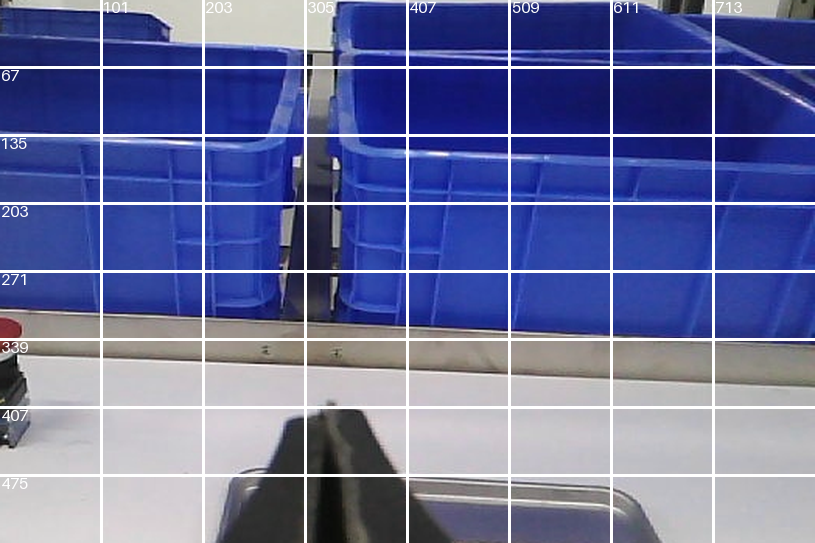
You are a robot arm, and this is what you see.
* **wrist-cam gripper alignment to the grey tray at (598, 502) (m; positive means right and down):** 0.159, 0.216
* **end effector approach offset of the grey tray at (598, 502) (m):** 0.271
